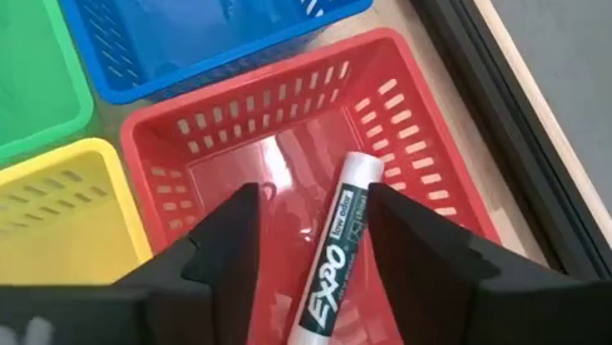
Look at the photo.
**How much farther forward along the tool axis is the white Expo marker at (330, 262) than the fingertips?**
0.049 m

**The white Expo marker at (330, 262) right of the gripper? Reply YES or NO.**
YES

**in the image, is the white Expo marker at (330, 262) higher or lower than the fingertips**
lower

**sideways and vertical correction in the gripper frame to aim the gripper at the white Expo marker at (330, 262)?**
0.014 m right and 0.062 m down

